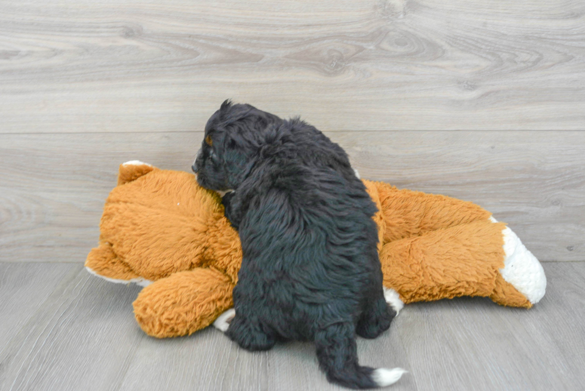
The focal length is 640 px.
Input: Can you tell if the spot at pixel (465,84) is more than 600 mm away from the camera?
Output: yep
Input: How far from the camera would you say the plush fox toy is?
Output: about 895 mm
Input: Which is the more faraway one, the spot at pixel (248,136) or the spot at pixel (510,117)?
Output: the spot at pixel (510,117)
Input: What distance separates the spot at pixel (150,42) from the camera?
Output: about 969 mm
